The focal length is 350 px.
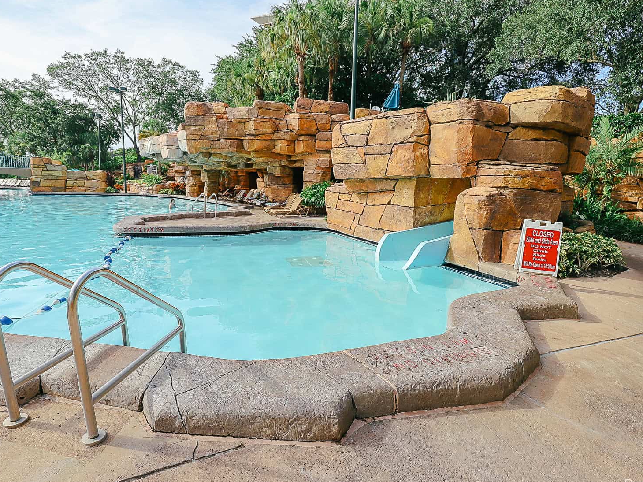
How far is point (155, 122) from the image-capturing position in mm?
30625

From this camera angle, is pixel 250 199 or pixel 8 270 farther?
pixel 250 199

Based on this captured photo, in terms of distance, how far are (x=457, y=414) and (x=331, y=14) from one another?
20009 millimetres

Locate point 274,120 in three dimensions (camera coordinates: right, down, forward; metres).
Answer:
(-1.69, -4.27, 12.34)

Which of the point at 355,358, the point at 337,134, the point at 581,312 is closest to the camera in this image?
the point at 355,358

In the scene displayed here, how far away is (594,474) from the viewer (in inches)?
66.3

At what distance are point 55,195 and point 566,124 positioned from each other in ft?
81.1

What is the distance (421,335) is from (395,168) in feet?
13.9

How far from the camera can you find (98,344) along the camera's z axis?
245 cm

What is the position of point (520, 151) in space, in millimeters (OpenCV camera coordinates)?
(3541, -1605, 6408)

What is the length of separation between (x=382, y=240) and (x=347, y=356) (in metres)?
4.69

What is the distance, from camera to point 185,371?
2.10 metres

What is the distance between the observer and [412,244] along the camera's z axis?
7.28 metres

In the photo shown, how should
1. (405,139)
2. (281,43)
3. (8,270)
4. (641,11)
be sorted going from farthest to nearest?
(281,43), (641,11), (405,139), (8,270)

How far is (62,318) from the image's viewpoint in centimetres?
444

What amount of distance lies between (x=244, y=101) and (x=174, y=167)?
7.27 m

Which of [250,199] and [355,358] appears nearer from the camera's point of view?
[355,358]

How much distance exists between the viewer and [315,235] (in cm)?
985

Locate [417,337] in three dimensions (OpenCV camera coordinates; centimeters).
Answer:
(112, 113, 420)

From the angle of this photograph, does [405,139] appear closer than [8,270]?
No

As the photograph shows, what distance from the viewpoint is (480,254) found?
19.4ft

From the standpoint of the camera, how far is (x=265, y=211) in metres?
12.7

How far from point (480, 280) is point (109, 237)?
858 cm
